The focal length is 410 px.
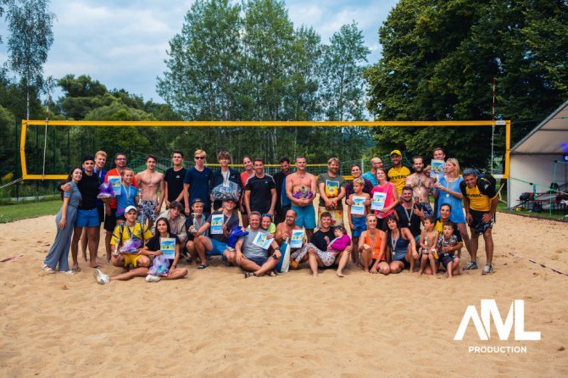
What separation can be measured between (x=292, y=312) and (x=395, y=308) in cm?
101

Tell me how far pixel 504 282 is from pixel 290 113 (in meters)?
22.3

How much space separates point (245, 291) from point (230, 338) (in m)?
1.25

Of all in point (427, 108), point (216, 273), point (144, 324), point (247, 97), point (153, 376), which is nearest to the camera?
point (153, 376)

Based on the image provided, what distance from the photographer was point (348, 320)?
12.0 ft

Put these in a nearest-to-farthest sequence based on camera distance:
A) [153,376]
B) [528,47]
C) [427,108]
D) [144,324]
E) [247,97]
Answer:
[153,376]
[144,324]
[528,47]
[427,108]
[247,97]

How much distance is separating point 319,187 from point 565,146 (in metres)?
9.65

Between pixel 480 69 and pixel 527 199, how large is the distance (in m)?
5.83

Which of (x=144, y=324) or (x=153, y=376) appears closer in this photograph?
(x=153, y=376)

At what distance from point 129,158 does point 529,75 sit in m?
21.4

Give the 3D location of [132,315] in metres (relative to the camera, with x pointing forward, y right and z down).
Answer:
(3.82, -1.40, 1.17)

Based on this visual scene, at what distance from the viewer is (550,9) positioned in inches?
529

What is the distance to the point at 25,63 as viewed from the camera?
23.1 meters

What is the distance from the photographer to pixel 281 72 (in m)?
26.2

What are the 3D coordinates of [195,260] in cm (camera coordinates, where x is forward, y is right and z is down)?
(582, -125, 101)

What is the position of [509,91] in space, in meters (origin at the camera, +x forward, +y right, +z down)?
(14.55, 7.93, -3.45)

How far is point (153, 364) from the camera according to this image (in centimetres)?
286

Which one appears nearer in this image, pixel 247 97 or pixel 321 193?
pixel 321 193

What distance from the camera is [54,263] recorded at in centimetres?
521

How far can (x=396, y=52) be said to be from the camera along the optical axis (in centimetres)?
1883

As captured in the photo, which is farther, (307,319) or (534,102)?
(534,102)

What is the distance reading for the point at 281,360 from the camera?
9.41 ft

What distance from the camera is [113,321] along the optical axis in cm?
367
